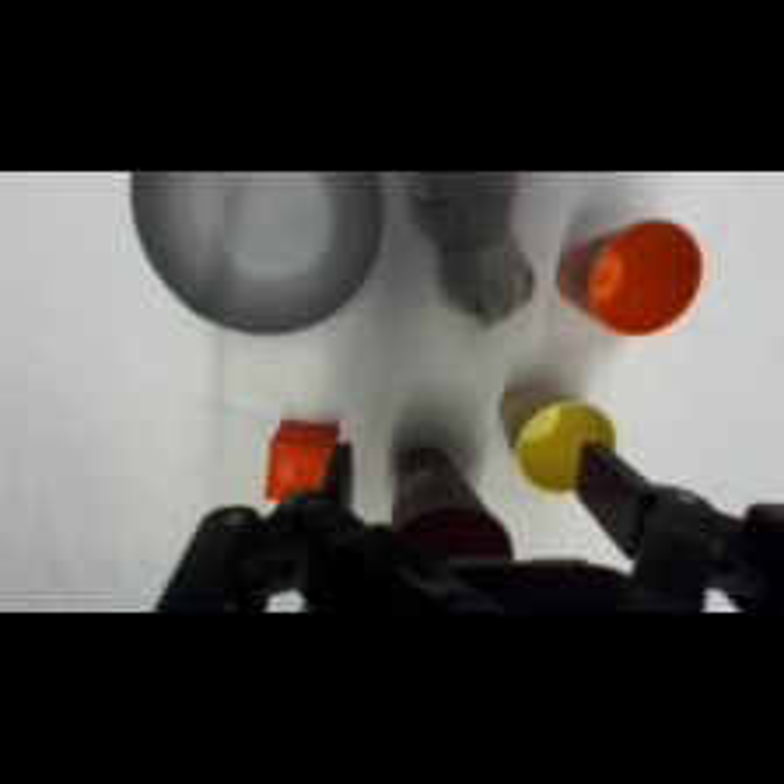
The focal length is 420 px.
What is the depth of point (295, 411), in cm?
40.4
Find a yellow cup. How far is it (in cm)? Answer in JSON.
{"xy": [547, 432], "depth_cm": 41.2}
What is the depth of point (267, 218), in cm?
35.1
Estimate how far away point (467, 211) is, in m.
0.298
